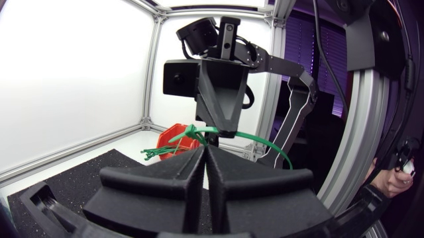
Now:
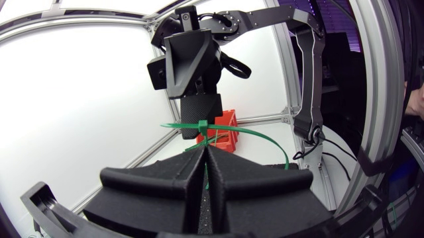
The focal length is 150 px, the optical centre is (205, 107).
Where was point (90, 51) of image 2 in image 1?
[95, 16]
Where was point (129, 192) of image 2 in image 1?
on the gripper
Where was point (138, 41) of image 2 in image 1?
[141, 27]
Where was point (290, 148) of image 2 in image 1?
hidden
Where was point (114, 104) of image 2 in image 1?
[94, 78]
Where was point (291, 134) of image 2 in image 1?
hidden
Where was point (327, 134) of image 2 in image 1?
hidden
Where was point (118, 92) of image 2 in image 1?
[102, 68]
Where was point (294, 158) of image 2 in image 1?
hidden
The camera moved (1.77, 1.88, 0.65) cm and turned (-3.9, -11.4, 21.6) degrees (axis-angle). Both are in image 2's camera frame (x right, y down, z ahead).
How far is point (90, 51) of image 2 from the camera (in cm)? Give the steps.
Same point in image 1: (95, 16)
Lens distortion: too large to triangulate
Estimated depth ≈ 50.8 cm
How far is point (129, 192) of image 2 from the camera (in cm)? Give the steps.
Same point in image 1: it moves with the camera, so can't triangulate
Estimated depth ≈ 3.7 cm
